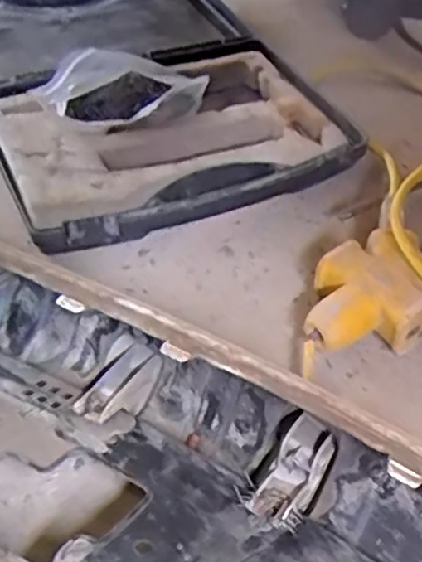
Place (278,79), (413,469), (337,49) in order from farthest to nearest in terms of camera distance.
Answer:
(337,49) → (278,79) → (413,469)

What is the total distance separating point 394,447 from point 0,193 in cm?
41.4

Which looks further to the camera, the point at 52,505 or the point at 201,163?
the point at 201,163

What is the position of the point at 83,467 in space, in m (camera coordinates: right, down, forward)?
(-0.073, 0.109, 0.384)

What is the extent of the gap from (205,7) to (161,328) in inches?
21.41

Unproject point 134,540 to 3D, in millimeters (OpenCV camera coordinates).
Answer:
(-37, 125, 312)

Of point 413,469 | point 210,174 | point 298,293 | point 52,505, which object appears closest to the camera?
point 413,469

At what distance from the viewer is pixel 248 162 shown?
556 millimetres

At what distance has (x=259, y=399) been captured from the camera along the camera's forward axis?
0.370 m

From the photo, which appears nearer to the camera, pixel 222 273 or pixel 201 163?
pixel 222 273

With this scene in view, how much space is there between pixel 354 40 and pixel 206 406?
1.842 feet

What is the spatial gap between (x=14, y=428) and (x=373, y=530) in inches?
8.01

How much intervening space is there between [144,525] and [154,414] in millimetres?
86

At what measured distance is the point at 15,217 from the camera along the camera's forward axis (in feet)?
1.904

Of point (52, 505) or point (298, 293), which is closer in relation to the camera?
point (52, 505)

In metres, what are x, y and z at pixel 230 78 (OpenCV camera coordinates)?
(0.021, -0.194, 0.658)

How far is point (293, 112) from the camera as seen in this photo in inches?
24.09

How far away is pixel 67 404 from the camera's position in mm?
394

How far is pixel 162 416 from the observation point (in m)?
0.394

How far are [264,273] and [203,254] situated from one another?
51mm

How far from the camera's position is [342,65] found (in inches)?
28.80

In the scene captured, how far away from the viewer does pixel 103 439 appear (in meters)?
0.371

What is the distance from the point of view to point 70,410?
0.385 meters
